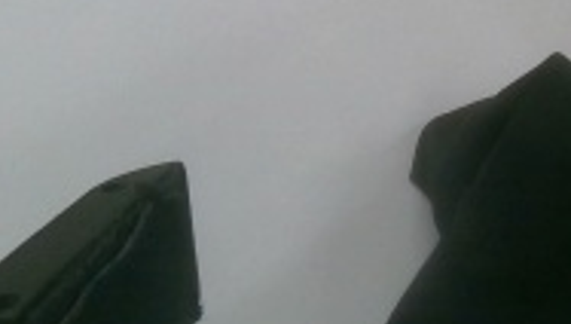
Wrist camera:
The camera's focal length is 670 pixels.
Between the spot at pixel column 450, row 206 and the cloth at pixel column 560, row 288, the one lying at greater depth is the spot at pixel column 450, row 206.
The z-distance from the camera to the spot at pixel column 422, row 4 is 11 inches.
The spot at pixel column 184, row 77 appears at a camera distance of 10 inches.
